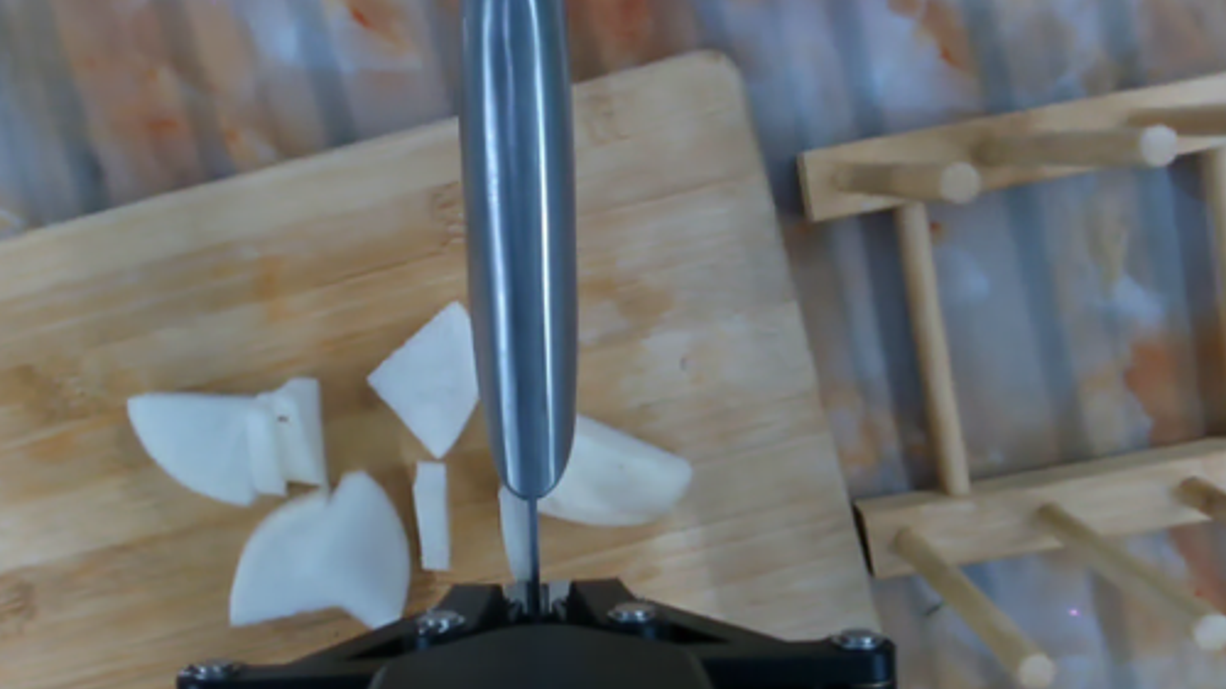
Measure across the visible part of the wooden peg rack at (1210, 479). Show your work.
Real size ≈ 14.5 cm
Edge pixels: (1058, 105), (1140, 601)
Size in the image = √((1140 - 1058)² + (601 - 105)²) = 503 px
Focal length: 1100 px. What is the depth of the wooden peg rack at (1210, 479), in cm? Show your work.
Distance from the camera = focal length × real size / size in the image = 1100 × 14.5 / 503 = 31.7 cm
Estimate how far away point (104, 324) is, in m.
0.337
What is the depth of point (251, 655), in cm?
34.5
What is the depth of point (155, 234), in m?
0.334
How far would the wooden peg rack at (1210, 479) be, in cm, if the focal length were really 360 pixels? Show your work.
Distance from the camera = focal length × real size / size in the image = 360 × 14.5 / 503 = 10.4 cm
